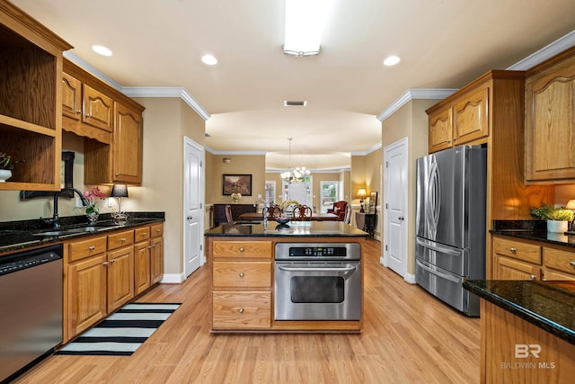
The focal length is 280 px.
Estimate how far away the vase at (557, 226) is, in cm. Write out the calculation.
Edges: (546, 226), (568, 227)
True size ≈ 19.8 cm
Size in the image = √((568 − 546)² + (227 − 226)²) = 22 px
Distance from the camera = focal length × true size ÷ size in the image = 280 × 19.8 ÷ 22 = 252.0 cm
